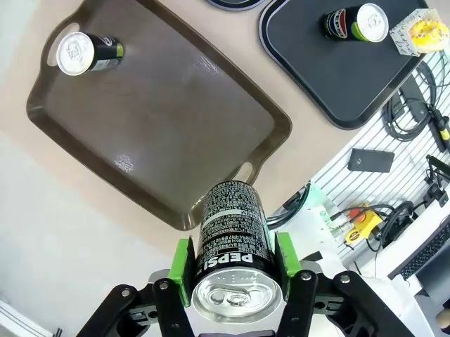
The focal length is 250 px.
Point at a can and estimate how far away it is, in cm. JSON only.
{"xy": [236, 291], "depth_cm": 11.8}
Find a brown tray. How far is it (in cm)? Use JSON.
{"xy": [166, 124], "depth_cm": 39.8}
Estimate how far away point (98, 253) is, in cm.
52.8
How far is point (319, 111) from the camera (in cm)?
40.6
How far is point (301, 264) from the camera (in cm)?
11.4
